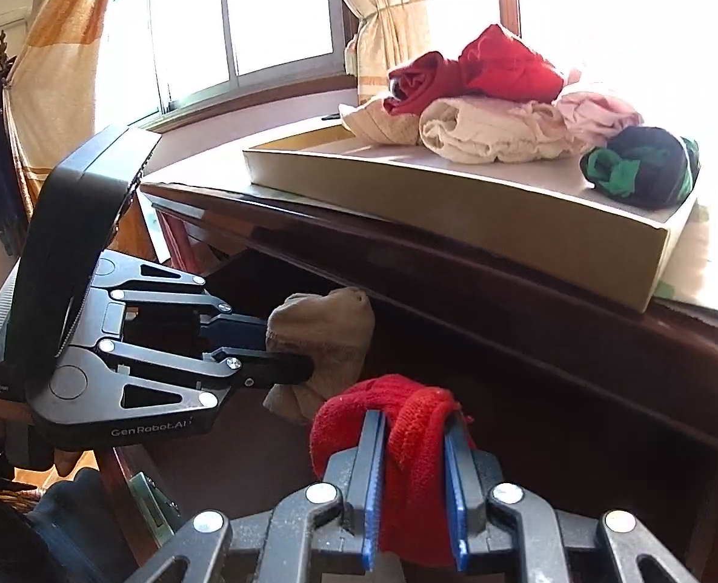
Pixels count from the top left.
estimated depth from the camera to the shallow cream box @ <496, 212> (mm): 129
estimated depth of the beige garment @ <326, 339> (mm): 166
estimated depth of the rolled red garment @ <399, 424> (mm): 99
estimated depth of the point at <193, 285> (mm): 169
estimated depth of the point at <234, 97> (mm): 1391
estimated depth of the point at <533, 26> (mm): 941
